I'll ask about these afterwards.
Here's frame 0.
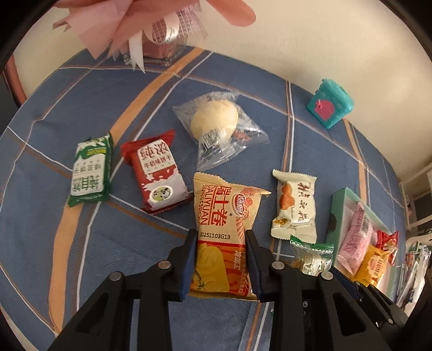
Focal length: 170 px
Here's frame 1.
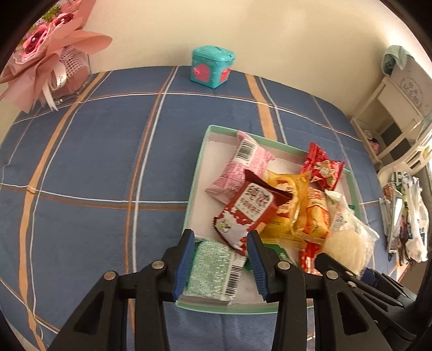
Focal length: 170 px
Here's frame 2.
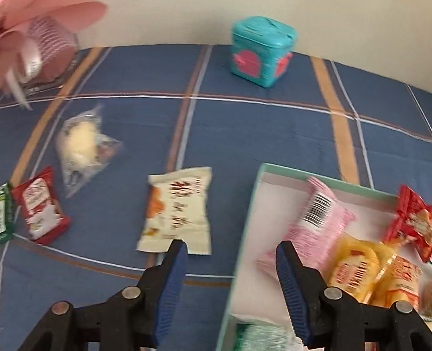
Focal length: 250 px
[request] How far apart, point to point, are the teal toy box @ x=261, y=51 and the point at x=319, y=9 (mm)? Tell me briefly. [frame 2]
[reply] That's roughly 173 millimeters.
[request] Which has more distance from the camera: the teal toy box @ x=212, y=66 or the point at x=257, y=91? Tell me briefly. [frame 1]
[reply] The point at x=257, y=91.
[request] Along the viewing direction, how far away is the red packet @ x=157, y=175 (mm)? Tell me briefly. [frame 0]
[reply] The red packet @ x=157, y=175 sits about 144 millimeters away.
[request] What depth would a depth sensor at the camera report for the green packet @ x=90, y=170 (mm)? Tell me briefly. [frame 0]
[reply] About 128 millimeters from the camera.
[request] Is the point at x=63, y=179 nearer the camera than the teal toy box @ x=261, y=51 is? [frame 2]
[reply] Yep.
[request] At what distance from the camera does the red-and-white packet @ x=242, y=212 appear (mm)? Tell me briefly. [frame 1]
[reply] Approximately 165 millimeters.
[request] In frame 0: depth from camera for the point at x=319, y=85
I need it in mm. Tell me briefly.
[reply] Looks like 307 millimeters.
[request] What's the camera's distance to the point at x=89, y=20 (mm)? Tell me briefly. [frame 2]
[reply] Its depth is about 244 millimeters.
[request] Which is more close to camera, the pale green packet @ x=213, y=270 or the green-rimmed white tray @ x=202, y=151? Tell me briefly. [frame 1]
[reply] The pale green packet is in front.
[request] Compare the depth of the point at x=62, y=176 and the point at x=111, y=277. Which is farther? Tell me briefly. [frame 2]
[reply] The point at x=62, y=176 is further.
